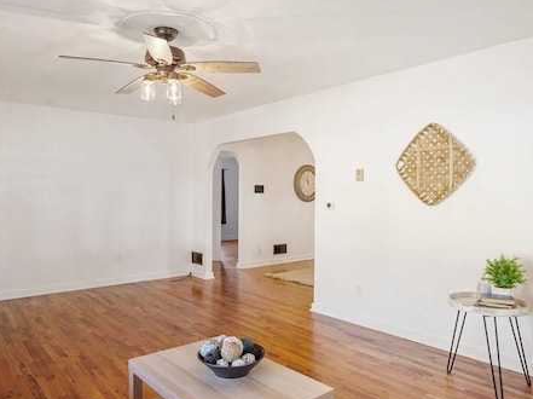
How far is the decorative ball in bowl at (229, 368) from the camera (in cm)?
194.4
